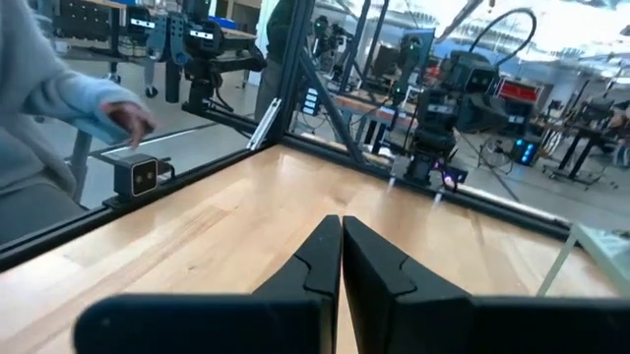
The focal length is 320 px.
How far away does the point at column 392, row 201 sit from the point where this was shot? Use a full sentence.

The z-distance from the camera to the point at column 392, row 201 is 64.5 centimeters.

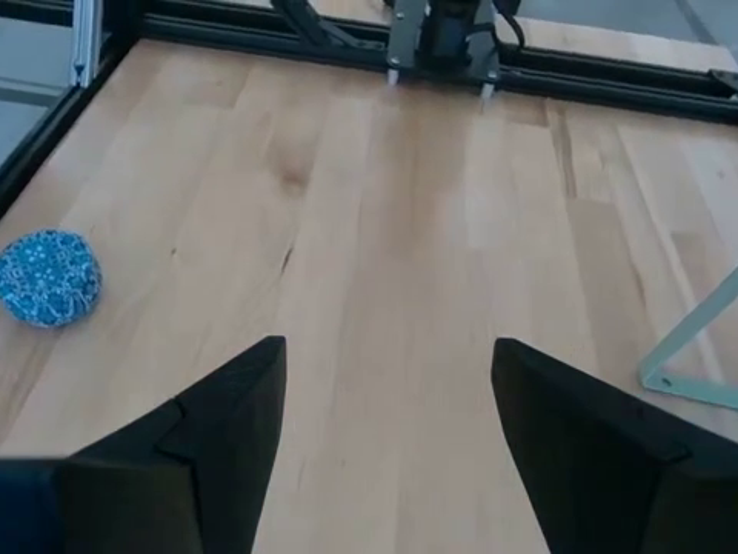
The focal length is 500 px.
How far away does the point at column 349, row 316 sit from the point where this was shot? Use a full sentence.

The z-distance from the camera to the point at column 349, row 316 is 36.5 centimeters.

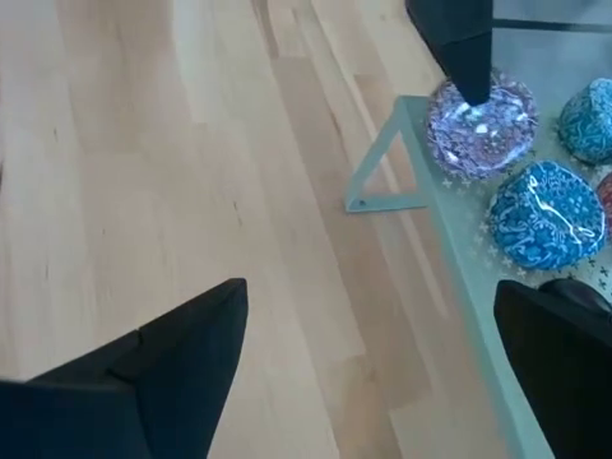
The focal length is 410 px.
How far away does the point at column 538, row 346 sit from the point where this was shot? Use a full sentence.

The z-distance from the camera to the point at column 538, row 346 is 8.4 centimeters.

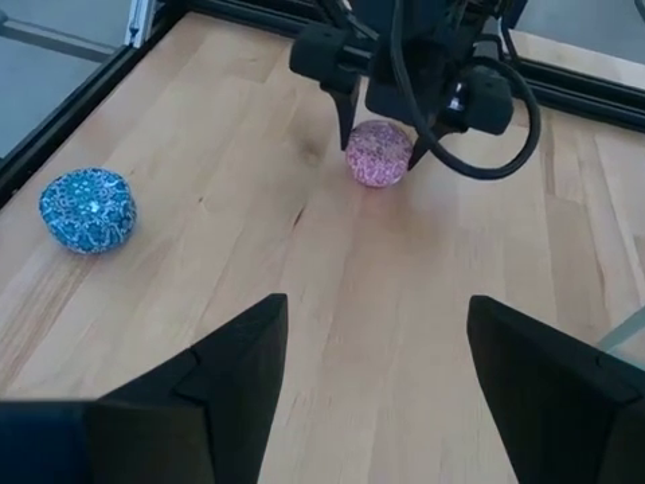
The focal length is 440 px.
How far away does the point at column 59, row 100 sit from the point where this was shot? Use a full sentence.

The z-distance from the camera to the point at column 59, row 100 is 43.4 centimeters.

